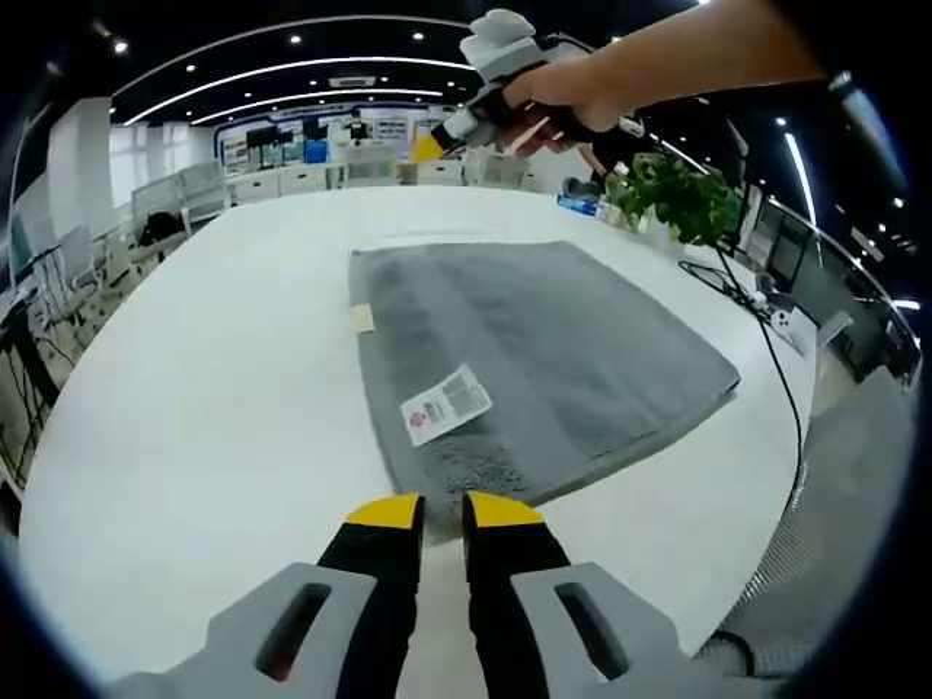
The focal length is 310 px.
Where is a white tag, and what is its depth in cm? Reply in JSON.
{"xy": [457, 399], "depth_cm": 17.9}
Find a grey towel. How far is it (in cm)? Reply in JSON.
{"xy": [593, 374], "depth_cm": 23.3}
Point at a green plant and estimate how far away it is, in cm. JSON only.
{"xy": [693, 203], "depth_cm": 55.4}
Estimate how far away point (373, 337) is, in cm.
24.3
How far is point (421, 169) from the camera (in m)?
2.389
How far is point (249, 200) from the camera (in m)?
1.971
